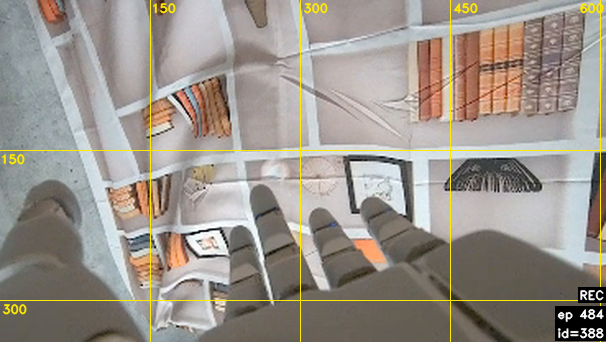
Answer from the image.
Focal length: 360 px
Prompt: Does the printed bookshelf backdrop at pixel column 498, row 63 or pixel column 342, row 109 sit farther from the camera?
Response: Pixel column 342, row 109.

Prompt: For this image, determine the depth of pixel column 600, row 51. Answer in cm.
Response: 48.2 cm.

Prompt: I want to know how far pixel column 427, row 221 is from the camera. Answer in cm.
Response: 61.0 cm.

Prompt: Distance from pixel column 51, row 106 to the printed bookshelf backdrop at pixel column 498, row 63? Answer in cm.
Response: 98.4 cm.

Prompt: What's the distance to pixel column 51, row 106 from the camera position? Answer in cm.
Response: 89.4 cm.

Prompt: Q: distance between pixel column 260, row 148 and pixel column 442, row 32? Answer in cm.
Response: 32.4 cm.

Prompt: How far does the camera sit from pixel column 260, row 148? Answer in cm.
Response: 67.8 cm.

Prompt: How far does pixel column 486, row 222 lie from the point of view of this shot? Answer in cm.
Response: 57.8 cm.

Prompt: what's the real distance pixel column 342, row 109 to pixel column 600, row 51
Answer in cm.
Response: 30.2 cm.

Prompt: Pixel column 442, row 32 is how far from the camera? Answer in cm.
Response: 53.5 cm.

